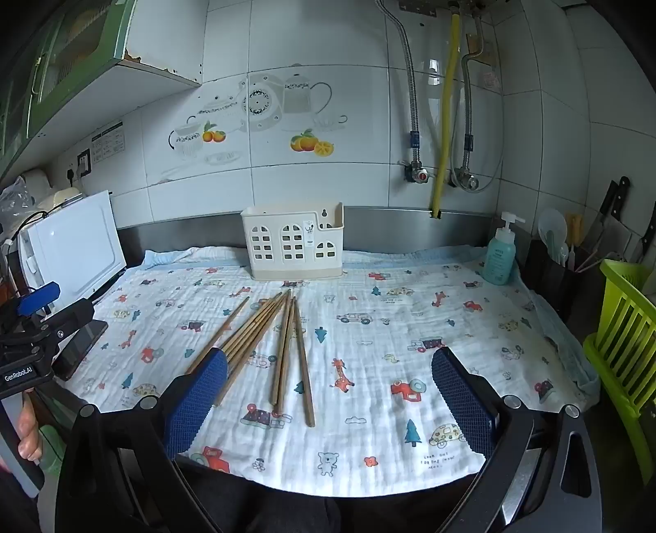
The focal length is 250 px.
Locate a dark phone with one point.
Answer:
(80, 342)

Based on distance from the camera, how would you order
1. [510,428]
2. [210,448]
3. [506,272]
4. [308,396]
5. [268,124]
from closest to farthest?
[510,428]
[210,448]
[308,396]
[506,272]
[268,124]

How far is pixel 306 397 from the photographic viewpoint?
266 mm

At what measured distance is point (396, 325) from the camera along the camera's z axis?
379mm

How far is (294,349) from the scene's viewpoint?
338 mm

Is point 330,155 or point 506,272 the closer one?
point 506,272

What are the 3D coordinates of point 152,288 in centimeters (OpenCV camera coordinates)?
(-40.7, 2.1, 48.6)

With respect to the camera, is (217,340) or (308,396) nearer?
(308,396)

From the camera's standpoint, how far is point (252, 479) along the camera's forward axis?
17.5 cm

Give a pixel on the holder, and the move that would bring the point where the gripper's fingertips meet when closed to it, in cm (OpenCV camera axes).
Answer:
(293, 246), offset (-6.4, -9.8, 34.6)

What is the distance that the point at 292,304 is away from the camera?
1.407ft

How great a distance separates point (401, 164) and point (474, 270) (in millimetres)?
308

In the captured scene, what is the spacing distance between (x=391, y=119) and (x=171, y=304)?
0.626 metres

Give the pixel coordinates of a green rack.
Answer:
(623, 328)

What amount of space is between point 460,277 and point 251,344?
0.441 metres

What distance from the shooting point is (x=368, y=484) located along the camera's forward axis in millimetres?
173

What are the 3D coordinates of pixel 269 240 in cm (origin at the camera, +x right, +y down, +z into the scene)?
(-10.9, -7.4, 46.9)

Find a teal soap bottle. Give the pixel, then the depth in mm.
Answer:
(500, 258), 450 mm

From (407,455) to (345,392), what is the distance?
106 mm

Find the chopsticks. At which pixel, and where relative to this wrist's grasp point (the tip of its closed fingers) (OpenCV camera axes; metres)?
(283,349), offset (-0.061, 0.060, 0.208)

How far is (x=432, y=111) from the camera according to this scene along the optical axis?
18.51 inches

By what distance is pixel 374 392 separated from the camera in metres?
0.272
